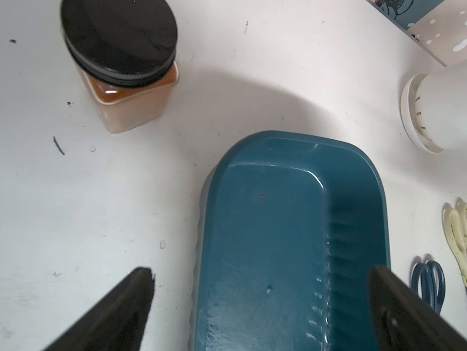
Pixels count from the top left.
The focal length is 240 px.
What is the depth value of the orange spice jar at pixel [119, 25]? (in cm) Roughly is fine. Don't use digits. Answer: Ten centimetres
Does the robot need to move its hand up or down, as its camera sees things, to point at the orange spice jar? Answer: Up
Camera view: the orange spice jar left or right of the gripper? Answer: Left
